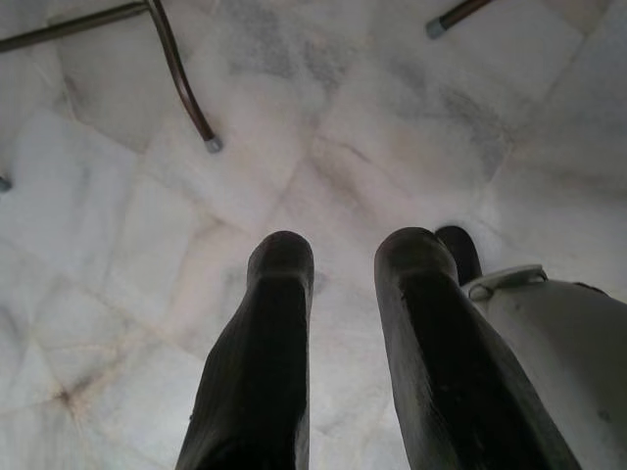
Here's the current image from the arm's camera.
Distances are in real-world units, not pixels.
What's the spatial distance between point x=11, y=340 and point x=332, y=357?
I'd say 60.4 centimeters.

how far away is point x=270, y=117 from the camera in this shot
61.0 centimeters.

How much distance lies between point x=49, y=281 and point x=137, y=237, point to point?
Somewhere around 20.0 centimeters.

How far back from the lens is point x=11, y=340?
Around 73.7 centimeters.

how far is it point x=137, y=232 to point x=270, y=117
approx 29.7 centimeters

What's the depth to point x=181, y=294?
Maybe 65.8 centimeters.

